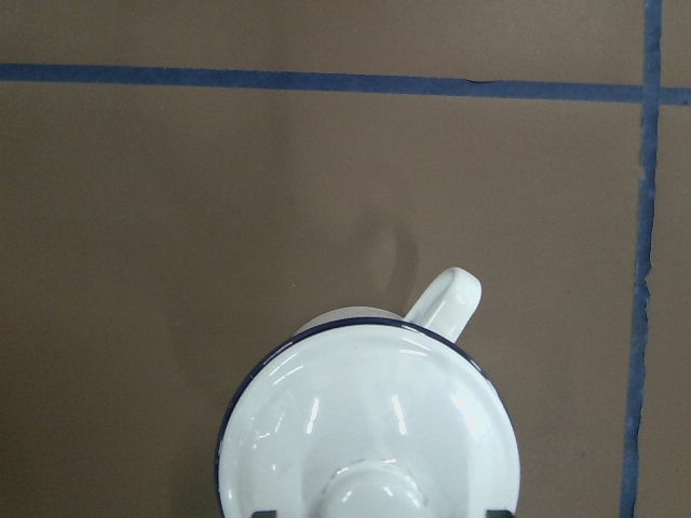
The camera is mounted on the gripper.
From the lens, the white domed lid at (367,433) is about 160 mm away.
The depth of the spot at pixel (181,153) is 276 mm.
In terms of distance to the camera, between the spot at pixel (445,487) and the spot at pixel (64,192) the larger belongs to the spot at pixel (64,192).
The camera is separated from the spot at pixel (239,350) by 279 mm.
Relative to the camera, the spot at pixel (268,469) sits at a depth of 163 mm.
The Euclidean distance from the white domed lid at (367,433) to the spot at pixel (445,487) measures 31 mm.
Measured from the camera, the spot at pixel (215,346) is 279 mm away.
